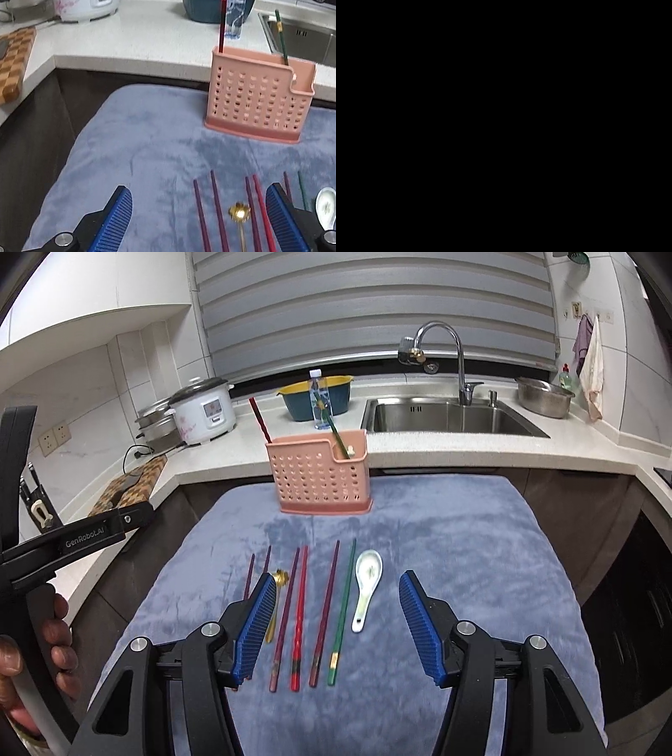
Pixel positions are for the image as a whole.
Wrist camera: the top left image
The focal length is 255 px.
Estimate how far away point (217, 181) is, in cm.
38.0
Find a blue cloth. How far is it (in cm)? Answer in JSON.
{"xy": [155, 150], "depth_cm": 42.0}
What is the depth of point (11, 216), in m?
0.455
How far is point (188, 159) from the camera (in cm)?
41.1
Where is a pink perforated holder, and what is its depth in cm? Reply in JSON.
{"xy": [259, 96], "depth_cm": 42.5}
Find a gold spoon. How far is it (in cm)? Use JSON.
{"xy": [240, 212], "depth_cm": 32.5}
